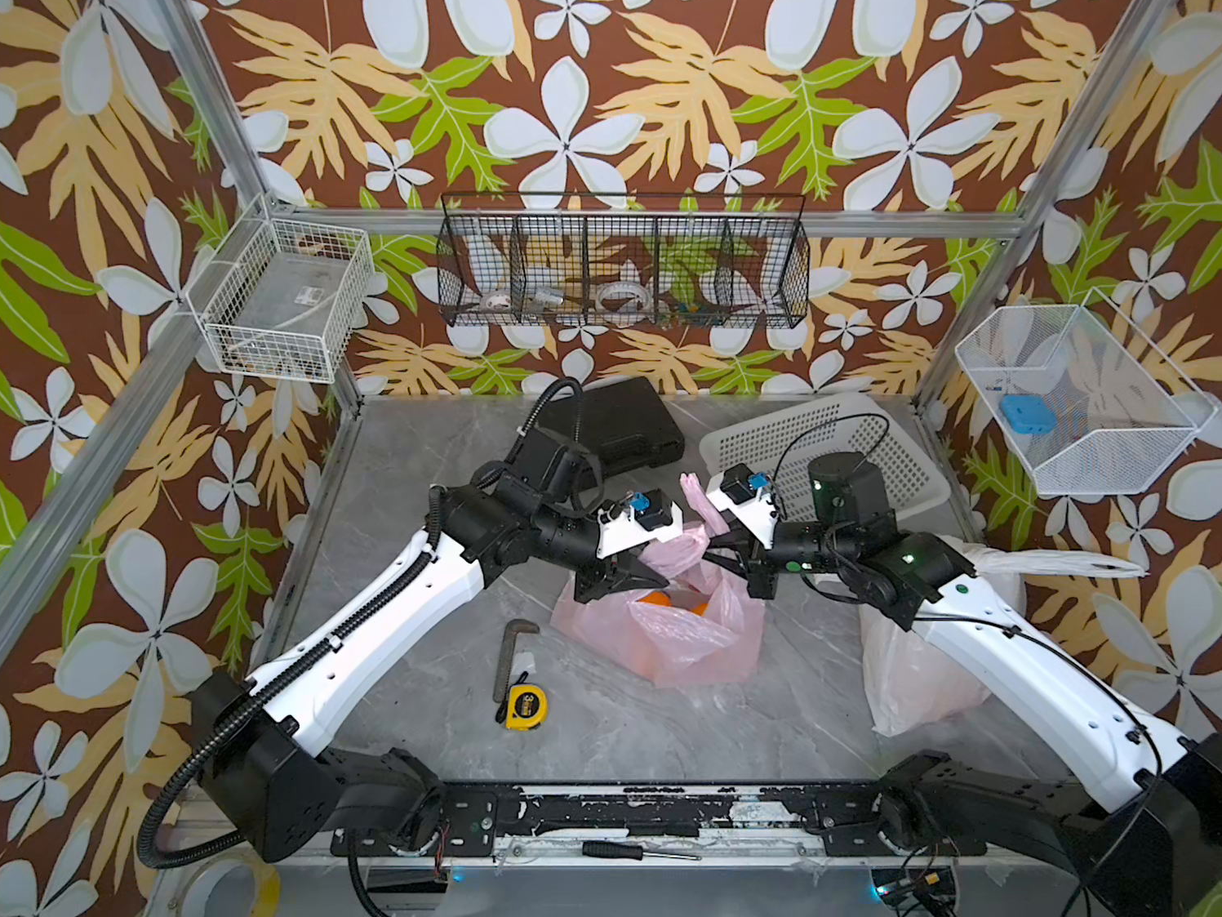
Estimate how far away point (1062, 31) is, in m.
0.765
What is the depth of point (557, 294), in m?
0.995
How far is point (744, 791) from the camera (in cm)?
79.1
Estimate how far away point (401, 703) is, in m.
0.854
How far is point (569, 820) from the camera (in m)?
0.766
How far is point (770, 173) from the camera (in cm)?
90.3
